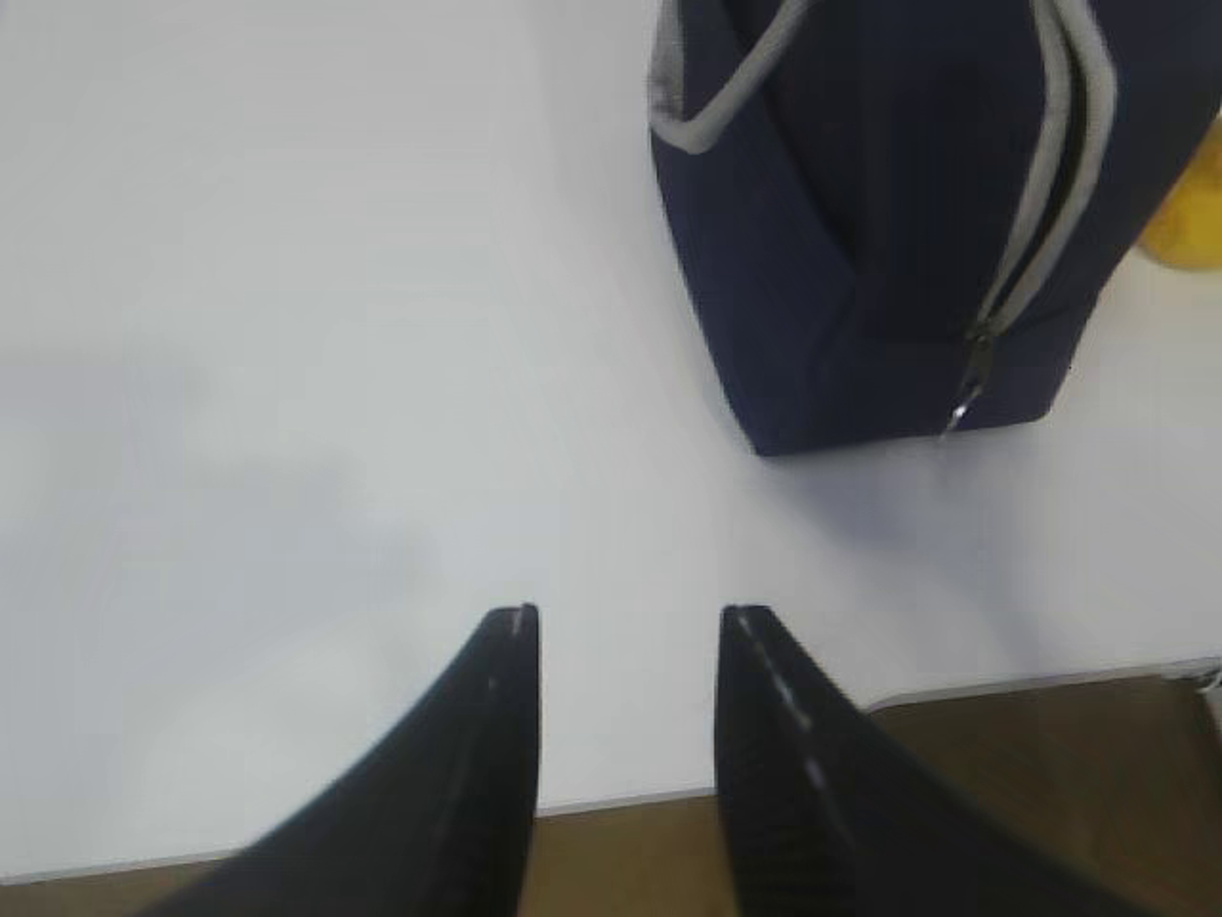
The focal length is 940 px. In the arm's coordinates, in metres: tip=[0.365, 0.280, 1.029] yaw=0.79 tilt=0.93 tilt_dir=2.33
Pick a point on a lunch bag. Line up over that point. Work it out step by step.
Lunch bag: at (898, 211)
Going straight down, the gripper lands at: (591, 894)
Error right in the image ≈ 0.091 m
Error up in the image ≈ 0.181 m
Image right, in the arm's axes = (cos(yaw), sin(yaw)) = (cos(0.79), sin(0.79)) = (0.704, 0.710)
Image up, in the arm's axes = (-sin(yaw), cos(yaw)) = (-0.710, 0.704)
Move = error right × image right + error up × image up = 0.091 × (0.704, 0.710) + 0.181 × (-0.710, 0.704) = (-0.064, 0.192) m
Target = tip + move = (0.365, 0.280) + (-0.064, 0.192) = (0.301, 0.472) m
Distance to move = √((-0.064)² + 0.192²) = 0.202 m
Lined up before the move (within 0.02 m)? 0.202 ≥ 0.02, so no
